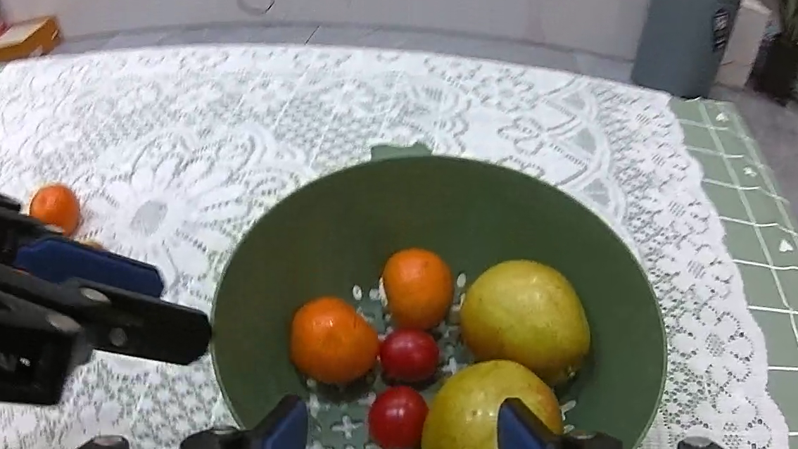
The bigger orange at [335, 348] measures 4.6 cm across.
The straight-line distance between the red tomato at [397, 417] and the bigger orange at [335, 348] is 4.5 cm.
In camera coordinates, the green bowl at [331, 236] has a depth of 28.5 cm.
